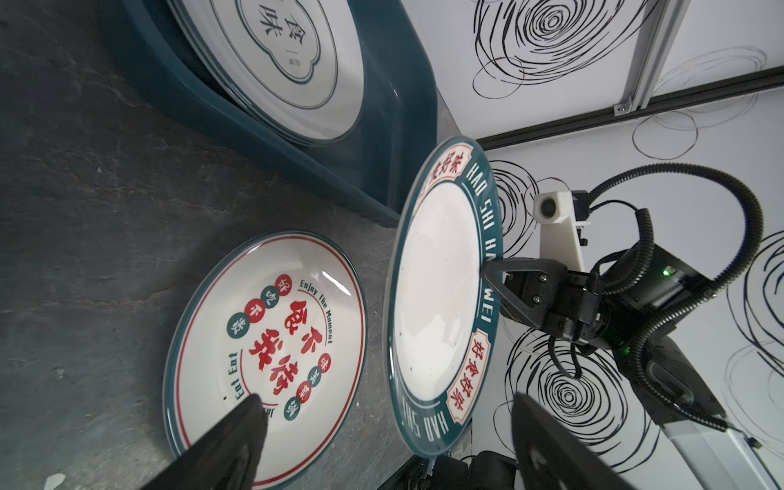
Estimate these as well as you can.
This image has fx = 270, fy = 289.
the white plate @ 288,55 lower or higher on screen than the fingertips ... higher
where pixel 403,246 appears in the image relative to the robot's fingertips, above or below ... above
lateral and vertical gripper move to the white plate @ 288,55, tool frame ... left: 8.7 cm and up: 12.3 cm
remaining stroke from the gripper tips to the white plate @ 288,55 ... 23.2 cm
